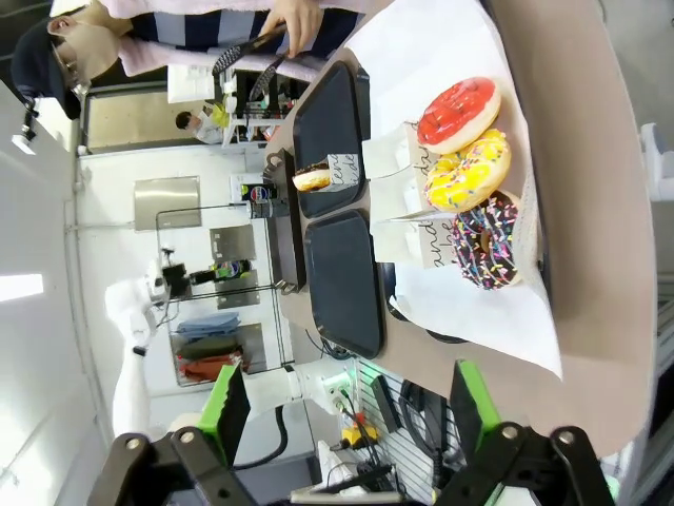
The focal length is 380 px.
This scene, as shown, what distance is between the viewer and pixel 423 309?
473 mm

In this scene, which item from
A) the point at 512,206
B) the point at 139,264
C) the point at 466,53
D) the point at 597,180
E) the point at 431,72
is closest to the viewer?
the point at 597,180

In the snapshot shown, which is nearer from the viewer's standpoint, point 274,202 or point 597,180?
point 597,180

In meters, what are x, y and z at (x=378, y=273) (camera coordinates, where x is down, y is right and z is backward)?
(0.021, 0.066, -0.613)

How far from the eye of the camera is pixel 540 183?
1.027 ft

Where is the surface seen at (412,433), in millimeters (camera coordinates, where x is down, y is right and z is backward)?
(409, 176, -826)

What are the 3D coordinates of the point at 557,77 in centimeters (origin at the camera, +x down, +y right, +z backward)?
(-16.2, 19.5, -27.1)

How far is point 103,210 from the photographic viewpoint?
238.5 centimetres

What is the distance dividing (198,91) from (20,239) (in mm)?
1308

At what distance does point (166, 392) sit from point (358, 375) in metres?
2.087

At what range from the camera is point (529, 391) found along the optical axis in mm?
344

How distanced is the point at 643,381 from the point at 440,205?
23.8 cm

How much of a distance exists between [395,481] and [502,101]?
0.988 m

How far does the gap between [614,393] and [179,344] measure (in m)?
2.790

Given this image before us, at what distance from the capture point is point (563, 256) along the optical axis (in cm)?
29.8

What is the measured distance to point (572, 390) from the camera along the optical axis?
0.963 ft

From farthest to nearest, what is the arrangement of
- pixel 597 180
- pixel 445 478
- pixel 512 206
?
pixel 445 478, pixel 512 206, pixel 597 180

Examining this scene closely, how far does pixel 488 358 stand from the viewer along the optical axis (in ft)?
1.312

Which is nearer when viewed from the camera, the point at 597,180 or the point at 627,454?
the point at 597,180

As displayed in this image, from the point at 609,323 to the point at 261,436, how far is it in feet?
8.440

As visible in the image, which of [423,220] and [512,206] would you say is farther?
[423,220]

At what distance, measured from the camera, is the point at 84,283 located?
232.0 centimetres

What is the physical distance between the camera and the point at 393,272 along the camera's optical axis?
1.875ft
